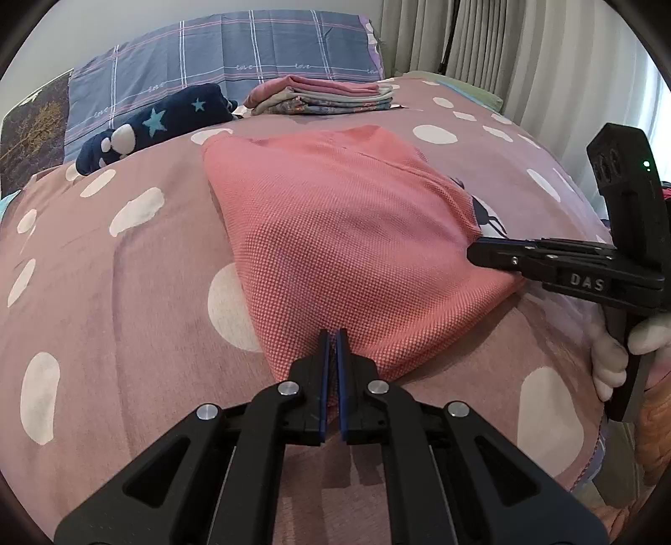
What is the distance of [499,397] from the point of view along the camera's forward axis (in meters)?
0.10

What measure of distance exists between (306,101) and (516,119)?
1.07 meters

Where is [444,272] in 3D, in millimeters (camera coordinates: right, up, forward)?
(68, 0, 146)

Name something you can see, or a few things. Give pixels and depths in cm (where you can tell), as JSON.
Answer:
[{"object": "pink knit garment", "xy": [336, 227], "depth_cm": 13.8}, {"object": "plaid pillow", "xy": [235, 50]}, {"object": "dotted mauve bedcover", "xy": [126, 294], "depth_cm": 13.4}]

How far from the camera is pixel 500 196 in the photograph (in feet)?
0.79

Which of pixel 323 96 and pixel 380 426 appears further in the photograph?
pixel 323 96

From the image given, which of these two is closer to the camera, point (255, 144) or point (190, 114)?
point (255, 144)

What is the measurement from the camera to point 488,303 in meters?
0.13

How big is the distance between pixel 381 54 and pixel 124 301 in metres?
1.48

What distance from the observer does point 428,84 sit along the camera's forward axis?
0.71 metres

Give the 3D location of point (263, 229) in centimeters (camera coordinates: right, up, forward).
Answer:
(-3.4, 2.2, 12.6)

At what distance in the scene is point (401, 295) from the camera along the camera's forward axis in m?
0.13

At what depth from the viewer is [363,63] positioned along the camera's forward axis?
934mm

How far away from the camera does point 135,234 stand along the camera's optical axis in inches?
6.78

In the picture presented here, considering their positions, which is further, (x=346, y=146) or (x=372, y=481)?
(x=346, y=146)

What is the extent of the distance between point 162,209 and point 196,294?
11.6cm

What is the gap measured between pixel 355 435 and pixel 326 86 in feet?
1.49

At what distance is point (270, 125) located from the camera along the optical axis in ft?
1.09
